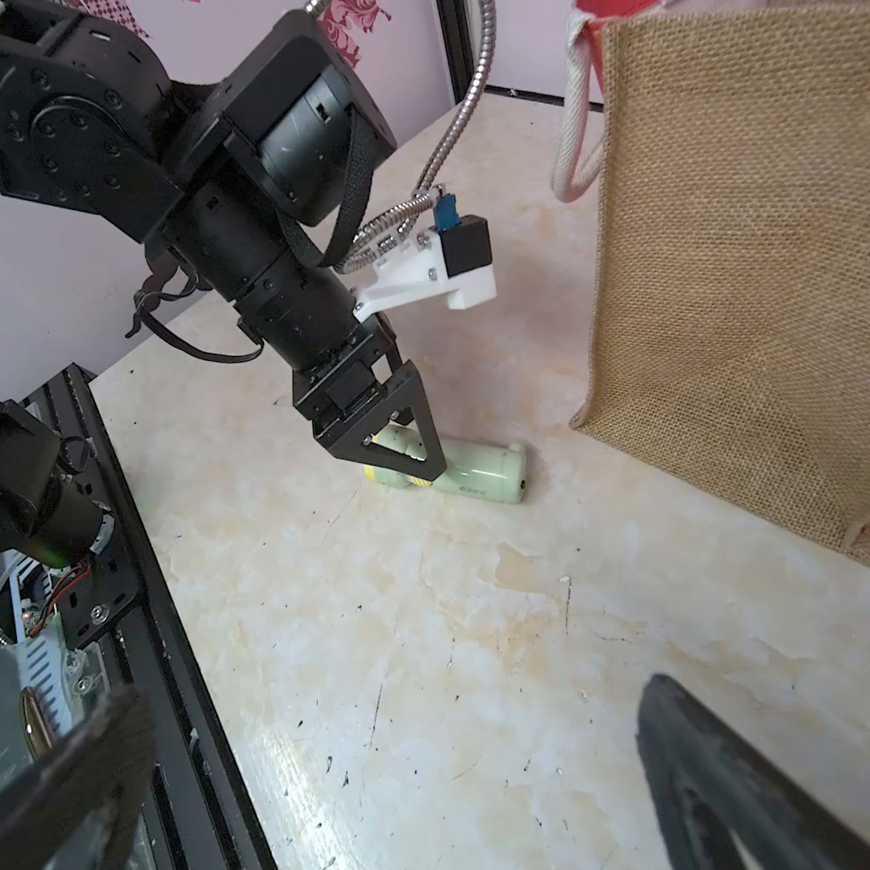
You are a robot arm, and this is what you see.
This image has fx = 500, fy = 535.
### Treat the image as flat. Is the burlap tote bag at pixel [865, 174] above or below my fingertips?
above

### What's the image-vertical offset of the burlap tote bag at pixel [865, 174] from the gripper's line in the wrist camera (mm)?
84 mm up

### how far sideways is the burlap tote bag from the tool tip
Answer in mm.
178 mm right

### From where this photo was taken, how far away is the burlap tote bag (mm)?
190 mm

